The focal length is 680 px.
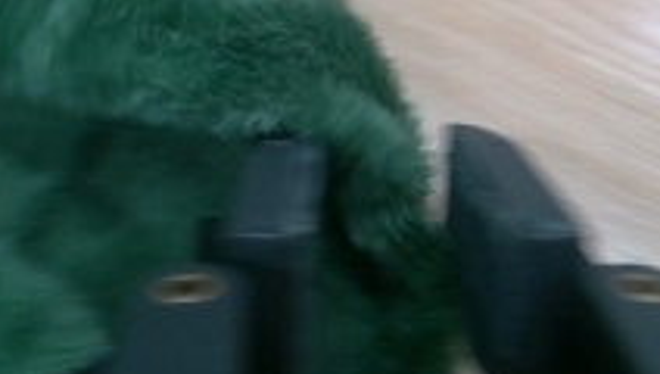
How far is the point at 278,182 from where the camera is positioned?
3.32 inches

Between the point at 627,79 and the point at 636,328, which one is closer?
the point at 636,328

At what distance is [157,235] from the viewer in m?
0.102

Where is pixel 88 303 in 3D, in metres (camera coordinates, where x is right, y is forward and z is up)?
(-0.035, 0.098, -0.017)

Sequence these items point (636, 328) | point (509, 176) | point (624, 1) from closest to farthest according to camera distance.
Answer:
point (636, 328) → point (509, 176) → point (624, 1)

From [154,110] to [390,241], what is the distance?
41mm

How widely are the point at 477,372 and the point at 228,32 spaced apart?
0.196 ft

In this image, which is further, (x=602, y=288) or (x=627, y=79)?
(x=627, y=79)

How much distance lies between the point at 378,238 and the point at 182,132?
37 mm

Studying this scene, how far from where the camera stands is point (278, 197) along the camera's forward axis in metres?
0.081

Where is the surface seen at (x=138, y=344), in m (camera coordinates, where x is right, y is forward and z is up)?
(-0.017, 0.062, -0.014)

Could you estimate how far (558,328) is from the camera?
0.248 feet

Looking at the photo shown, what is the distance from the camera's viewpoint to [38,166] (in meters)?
0.112

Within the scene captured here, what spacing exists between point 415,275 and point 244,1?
0.049m

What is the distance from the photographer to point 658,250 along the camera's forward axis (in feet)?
0.379

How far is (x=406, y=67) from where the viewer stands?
0.132 meters

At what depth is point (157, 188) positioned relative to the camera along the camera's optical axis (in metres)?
0.105

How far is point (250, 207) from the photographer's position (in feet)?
0.260

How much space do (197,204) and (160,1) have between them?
0.033 meters

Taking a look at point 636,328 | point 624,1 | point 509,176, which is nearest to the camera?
point 636,328

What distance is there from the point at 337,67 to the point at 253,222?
1.35 inches

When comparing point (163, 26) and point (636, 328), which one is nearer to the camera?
point (636, 328)

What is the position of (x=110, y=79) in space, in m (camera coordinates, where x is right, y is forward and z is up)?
(-0.035, 0.105, 0.017)
